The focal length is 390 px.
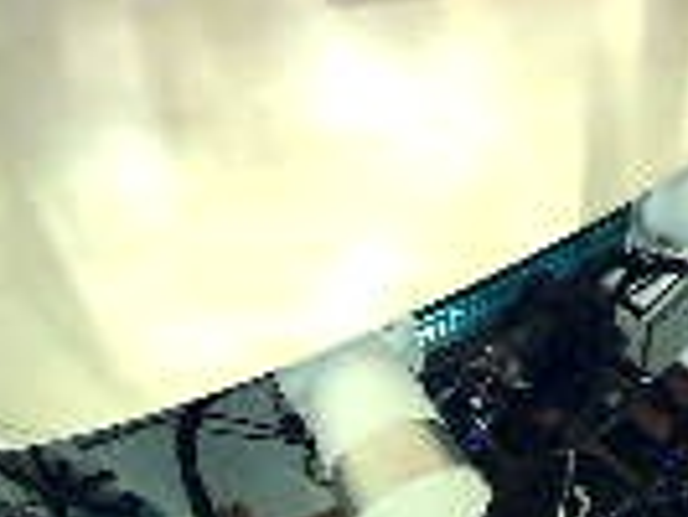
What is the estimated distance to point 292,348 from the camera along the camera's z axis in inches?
11.77

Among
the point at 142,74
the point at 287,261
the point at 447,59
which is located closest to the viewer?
the point at 142,74

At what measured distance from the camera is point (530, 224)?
309mm

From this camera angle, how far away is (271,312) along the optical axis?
27.7cm

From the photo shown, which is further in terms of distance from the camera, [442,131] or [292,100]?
[442,131]

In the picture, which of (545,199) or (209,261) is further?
(545,199)

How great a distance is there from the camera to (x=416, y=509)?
0.689 feet

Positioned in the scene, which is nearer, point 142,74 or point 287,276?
point 142,74

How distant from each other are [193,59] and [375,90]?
10.3cm

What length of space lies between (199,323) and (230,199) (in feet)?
0.29

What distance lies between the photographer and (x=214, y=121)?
0.669ft

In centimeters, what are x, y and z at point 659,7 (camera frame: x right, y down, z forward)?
(28.1, -22.3, 22.9)

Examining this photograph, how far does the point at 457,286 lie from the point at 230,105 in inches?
8.68

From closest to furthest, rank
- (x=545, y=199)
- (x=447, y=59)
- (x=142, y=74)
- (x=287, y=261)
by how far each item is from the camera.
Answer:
(x=142, y=74), (x=447, y=59), (x=287, y=261), (x=545, y=199)

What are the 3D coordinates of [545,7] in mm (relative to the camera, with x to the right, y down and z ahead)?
(135, -174, 210)

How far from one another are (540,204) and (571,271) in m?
0.19

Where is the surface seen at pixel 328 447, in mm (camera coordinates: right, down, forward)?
(-16, 133, 275)

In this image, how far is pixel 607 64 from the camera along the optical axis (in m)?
0.25

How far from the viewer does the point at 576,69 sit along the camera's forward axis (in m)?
0.24

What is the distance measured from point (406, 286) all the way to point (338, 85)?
15.8 cm

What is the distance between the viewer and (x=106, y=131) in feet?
0.63

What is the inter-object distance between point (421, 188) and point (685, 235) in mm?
375

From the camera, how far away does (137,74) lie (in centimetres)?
18.1
